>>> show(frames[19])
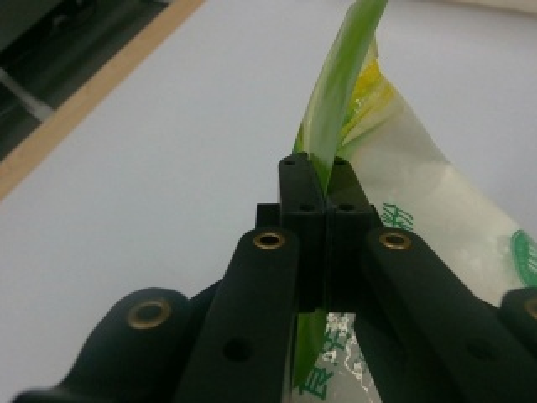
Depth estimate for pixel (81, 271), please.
264mm.

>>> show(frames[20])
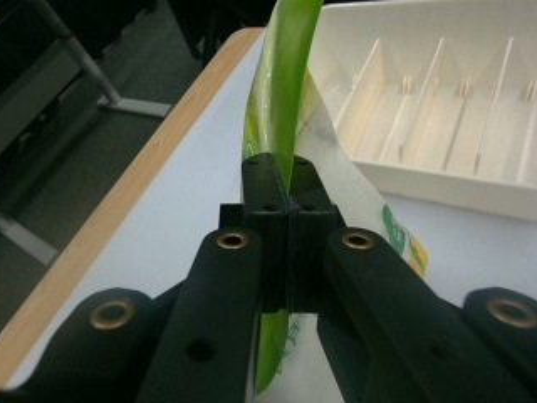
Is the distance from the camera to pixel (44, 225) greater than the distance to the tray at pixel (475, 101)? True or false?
True

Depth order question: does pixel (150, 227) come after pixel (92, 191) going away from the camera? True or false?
False

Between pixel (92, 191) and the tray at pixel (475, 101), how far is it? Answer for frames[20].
Roughly 1477mm.

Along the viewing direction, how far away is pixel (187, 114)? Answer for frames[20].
Pixel (187, 114) sits about 495mm away.

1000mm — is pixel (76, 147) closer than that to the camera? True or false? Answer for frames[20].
False

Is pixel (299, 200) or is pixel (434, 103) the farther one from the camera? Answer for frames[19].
Pixel (434, 103), it's more distant.

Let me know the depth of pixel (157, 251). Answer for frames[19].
It's about 255mm away.

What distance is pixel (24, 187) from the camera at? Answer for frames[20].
1660mm from the camera.

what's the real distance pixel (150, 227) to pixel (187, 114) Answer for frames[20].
Looks like 189mm.

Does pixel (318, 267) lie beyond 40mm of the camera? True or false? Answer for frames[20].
True

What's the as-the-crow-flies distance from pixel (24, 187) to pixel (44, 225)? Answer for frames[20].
Looks like 343mm.

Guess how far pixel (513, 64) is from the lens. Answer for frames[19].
256mm.

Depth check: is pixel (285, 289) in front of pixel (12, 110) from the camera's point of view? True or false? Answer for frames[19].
True

